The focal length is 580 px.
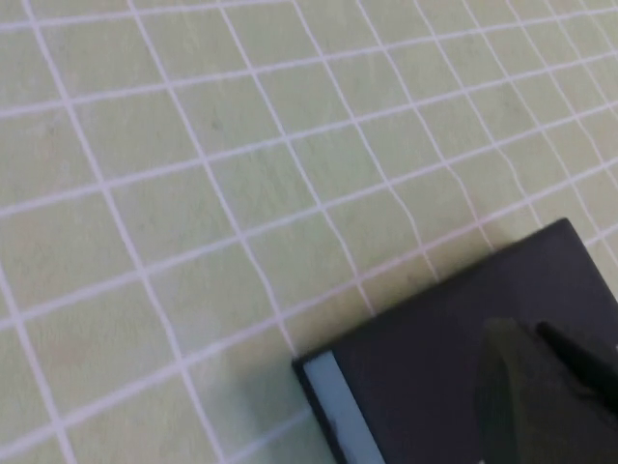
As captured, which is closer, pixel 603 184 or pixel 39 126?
pixel 39 126

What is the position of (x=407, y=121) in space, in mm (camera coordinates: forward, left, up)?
(339, -59, 69)

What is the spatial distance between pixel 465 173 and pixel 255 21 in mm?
147

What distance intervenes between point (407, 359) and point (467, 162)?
5.94 inches

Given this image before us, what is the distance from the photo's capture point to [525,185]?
0.362 m

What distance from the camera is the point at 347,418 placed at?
0.765 feet

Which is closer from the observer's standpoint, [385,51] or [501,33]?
[385,51]

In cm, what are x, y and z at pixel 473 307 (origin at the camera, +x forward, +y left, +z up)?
(26.8, -7.7, -3.1)

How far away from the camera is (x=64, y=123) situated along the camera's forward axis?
250 millimetres

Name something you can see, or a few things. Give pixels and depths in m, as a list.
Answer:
- case (425, 377): 0.244 m

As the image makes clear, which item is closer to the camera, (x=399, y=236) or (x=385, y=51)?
(x=399, y=236)

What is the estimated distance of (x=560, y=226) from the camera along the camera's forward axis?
1.020ft

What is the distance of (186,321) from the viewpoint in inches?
9.36

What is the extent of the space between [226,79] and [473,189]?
154 millimetres

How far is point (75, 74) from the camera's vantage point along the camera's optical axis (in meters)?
0.260

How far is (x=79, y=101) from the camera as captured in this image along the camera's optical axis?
25.6 cm

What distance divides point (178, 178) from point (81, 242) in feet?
0.170

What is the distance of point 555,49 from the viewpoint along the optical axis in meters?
0.432
